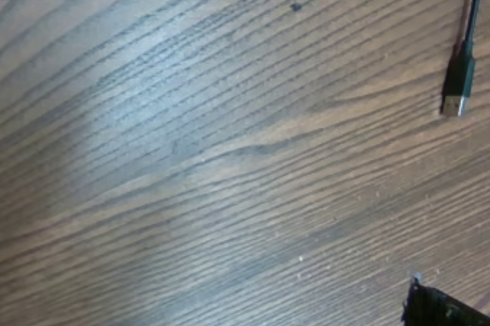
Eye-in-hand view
gripper tip distance to the small plug connector @ (458, 85) ... 288 mm.
